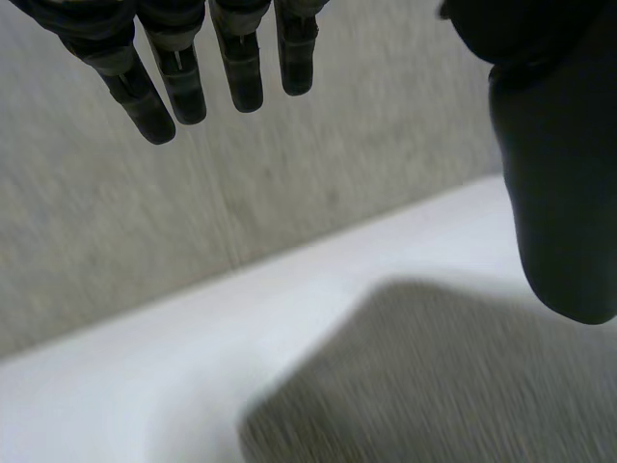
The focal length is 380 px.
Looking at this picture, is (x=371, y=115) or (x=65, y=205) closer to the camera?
(x=65, y=205)

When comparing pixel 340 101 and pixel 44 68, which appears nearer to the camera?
pixel 44 68

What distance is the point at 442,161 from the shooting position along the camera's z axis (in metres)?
0.84

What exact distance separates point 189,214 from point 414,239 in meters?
0.37

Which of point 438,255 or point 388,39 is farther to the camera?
point 388,39

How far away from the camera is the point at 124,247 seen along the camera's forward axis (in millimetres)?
583

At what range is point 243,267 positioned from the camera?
67.1 centimetres

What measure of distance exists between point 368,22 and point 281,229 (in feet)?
1.40

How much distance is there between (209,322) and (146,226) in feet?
0.68

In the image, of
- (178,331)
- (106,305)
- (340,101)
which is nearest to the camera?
(178,331)

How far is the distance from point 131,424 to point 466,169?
0.82m

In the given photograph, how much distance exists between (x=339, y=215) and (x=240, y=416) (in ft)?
1.60

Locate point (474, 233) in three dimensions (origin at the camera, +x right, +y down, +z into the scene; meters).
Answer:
(0.245, -0.001, 0.559)

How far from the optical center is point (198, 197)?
0.62 metres

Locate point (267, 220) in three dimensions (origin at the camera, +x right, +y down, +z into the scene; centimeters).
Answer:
(-7.5, -2.6, 67.9)

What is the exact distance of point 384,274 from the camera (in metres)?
0.50

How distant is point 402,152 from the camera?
788 millimetres

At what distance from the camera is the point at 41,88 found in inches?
20.13

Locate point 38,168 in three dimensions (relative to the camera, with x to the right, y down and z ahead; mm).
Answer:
(-377, -92, 522)

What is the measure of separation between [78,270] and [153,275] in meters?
0.11

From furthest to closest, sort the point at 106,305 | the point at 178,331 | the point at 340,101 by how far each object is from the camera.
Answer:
the point at 340,101 > the point at 106,305 > the point at 178,331

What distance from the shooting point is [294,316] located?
45.1 centimetres

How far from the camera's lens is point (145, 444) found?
305 millimetres
